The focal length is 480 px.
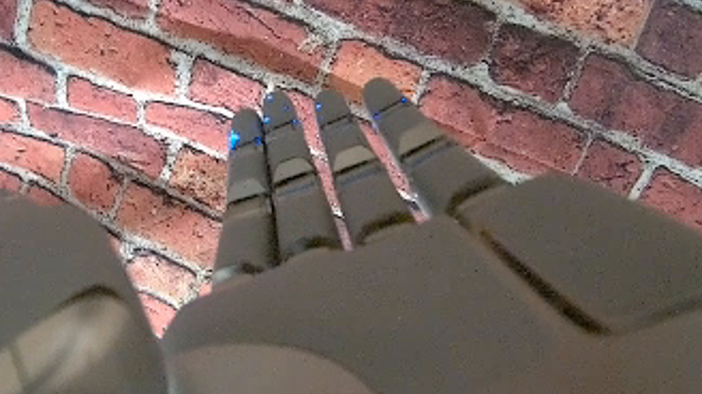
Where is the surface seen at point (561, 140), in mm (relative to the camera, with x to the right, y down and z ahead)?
(212, -59, 571)

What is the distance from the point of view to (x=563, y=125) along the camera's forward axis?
0.566 m

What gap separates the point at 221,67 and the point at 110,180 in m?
0.230

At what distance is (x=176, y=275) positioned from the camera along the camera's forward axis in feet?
1.938

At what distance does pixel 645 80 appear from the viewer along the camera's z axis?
1.857 ft

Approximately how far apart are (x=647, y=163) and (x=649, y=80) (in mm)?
82

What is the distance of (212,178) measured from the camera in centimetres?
57.2

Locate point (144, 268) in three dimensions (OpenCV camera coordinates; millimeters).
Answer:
(-270, 88, 588)

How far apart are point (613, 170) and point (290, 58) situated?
14.31 inches

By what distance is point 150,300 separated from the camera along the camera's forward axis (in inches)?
23.92

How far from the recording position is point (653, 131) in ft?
1.920

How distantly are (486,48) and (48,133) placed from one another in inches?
21.10

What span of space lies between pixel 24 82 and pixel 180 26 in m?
0.204

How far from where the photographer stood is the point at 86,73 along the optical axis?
0.475m

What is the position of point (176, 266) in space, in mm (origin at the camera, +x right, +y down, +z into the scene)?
(-225, 84, 587)

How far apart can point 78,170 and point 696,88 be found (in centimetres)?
70.7

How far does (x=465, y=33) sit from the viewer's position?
20.09 inches

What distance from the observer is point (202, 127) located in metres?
0.533
